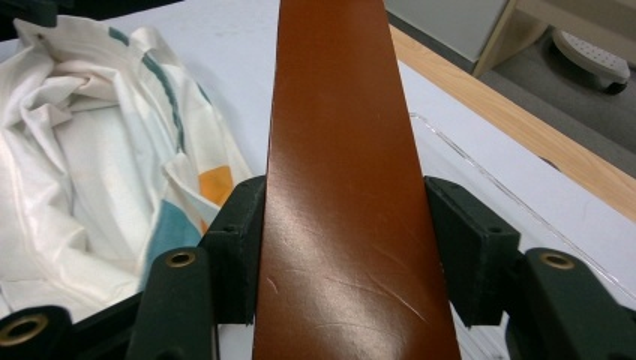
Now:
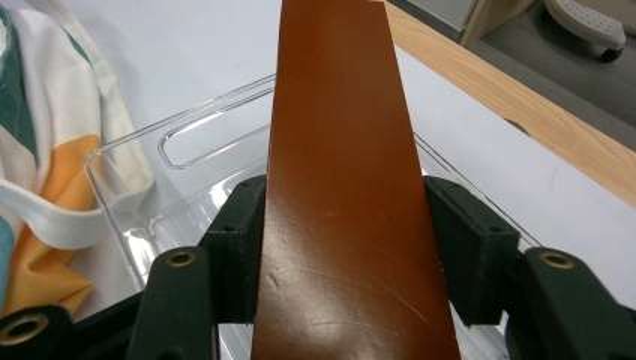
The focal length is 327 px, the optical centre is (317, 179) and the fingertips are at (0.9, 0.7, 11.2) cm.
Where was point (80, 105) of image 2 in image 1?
[211, 141]
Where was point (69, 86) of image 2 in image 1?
[201, 125]
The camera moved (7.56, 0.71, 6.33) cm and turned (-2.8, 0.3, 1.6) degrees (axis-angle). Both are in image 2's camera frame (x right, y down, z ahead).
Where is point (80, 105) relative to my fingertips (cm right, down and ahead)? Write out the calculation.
Same point in image 1: (211, 141)
Lens distortion: small
With the camera's turn undone = (211, 141) rotated by (2.8, -0.3, -1.6) degrees = (207, 128)
Disparity in x = 207 − 80 = 127 px
Pixels from centre = 207 − 317 = -110 px
Depth = (focal length × move right − pixels from centre × move ahead) / disparity = (327 × 7.56 − (-110) × 6.33) / 127 = (2472.12 − (-696.3)) / 127 = 3168.42 / 127 = 24.9 cm
Right of the camera ≈ -18.2 cm
Down from the camera ≈ -5.7 cm
From the fingertips = (right, down, depth) − fingertips = (-18.2, -5.7, 24.9) − (0.9, 0.7, 11.2) = (-19.1, -6.4, 13.7) cm
Would closing now pinch that exact spot? no
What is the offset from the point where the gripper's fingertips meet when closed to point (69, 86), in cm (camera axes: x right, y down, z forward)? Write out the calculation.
Same point in image 1: (201, 125)
Lens distortion: small
With the camera's turn undone = (201, 125) rotated by (2.8, -0.3, -1.6) degrees = (196, 112)
Disparity in x = 196 − 69 = 127 px
Pixels from centre = 196 − 317 = -121 px
Depth = (focal length × move right − pixels from centre × move ahead) / disparity = (327 × 7.56 − (-121) × 6.33) / 127 = (2472.12 − (-765.93)) / 127 = 3238.05 / 127 = 25.5 cm
Right of the camera ≈ -19.5 cm
Down from the camera ≈ -7.4 cm
From the fingertips = (right, down, depth) − fingertips = (-19.5, -7.4, 25.5) − (0.9, 0.7, 11.2) = (-20.4, -8.1, 14.3) cm
Would closing now pinch that exact spot? no
